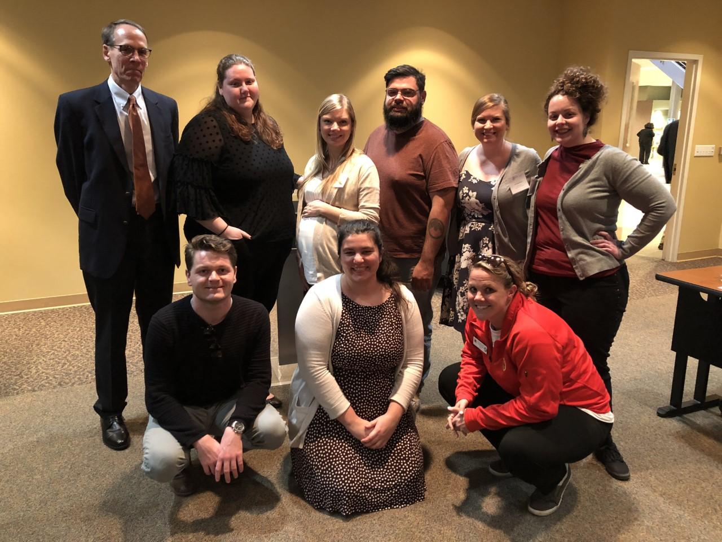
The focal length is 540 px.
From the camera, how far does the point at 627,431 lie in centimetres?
244

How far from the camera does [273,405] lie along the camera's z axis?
263cm

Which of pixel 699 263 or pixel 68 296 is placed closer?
pixel 68 296

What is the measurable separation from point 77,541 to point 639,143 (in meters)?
7.88

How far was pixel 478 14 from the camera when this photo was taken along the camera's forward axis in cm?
512

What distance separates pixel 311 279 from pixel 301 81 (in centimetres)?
280

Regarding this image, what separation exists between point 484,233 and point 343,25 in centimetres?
308

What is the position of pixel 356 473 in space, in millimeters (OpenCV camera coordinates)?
(-17, 702, 1884)

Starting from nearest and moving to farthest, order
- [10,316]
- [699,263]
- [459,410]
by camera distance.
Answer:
1. [459,410]
2. [10,316]
3. [699,263]

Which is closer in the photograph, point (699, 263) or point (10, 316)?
point (10, 316)

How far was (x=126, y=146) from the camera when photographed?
2.09 meters

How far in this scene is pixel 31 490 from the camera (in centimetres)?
201

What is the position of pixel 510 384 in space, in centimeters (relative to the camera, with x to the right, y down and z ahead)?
(51, 39, 188)

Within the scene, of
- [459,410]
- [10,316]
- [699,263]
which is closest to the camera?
[459,410]

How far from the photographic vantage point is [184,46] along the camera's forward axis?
4.09 metres

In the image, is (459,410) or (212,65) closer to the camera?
(459,410)

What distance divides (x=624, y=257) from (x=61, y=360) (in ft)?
9.98

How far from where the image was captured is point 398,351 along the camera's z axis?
2000 millimetres

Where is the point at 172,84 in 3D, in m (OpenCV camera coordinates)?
(-1.43, -1.41, 4.13)

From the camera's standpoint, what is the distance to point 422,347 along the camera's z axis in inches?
80.7

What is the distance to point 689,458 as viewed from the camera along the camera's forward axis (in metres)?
2.24

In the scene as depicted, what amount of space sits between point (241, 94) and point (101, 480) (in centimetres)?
156

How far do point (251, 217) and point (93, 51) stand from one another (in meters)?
2.67
